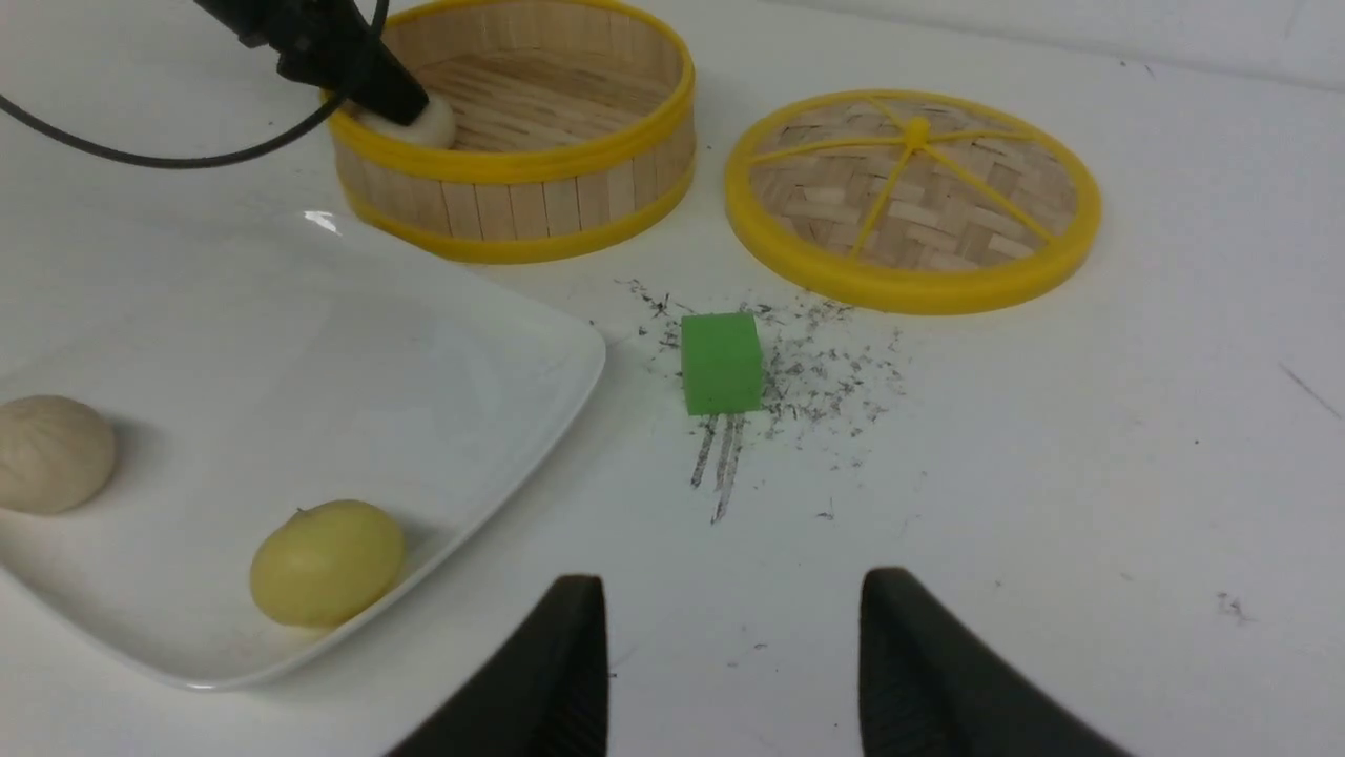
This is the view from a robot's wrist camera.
Q: I want to know how far the plate is from the camera.
A: Depth: 18.3 in.
Q: Does a 0.8 in opening suffice to grasp the cube across its width?
A: no
